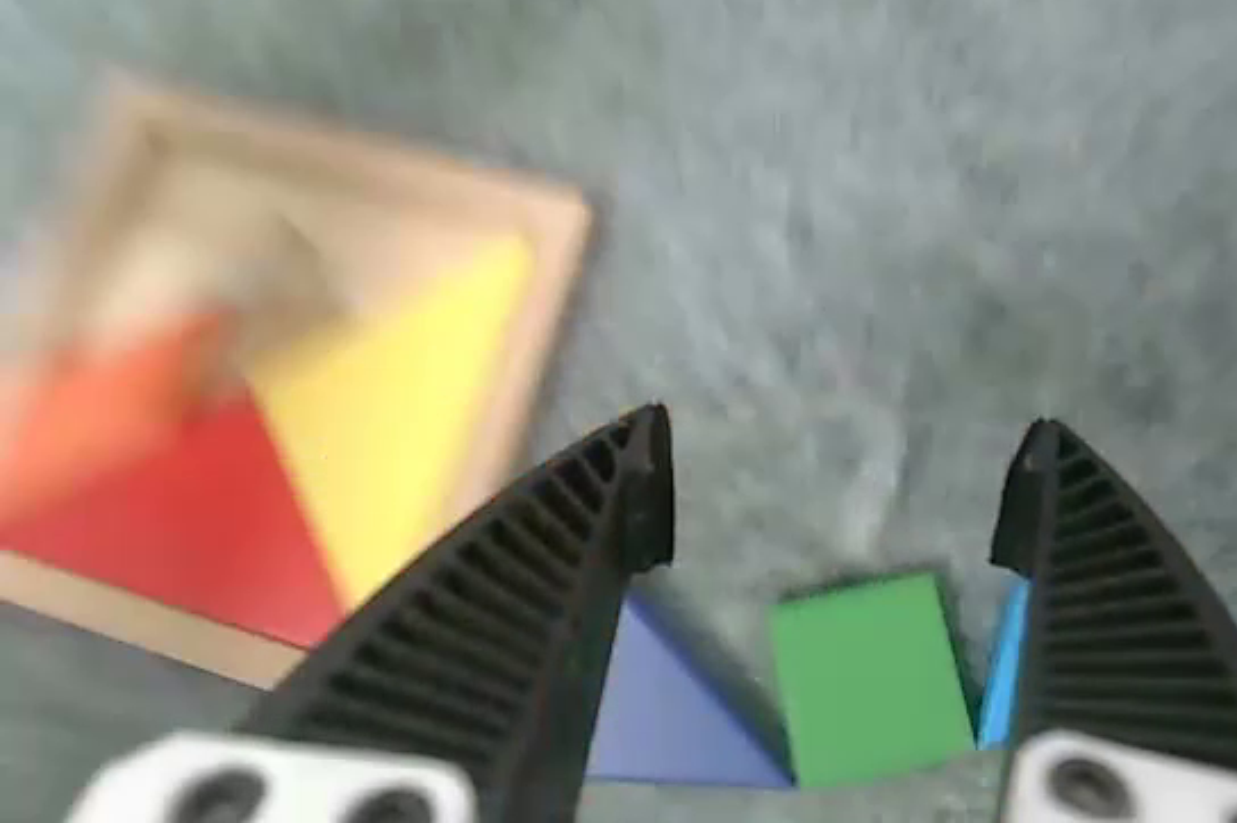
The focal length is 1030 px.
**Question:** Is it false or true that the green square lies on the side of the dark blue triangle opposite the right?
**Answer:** false

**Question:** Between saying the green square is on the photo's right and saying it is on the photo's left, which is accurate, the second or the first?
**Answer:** the first

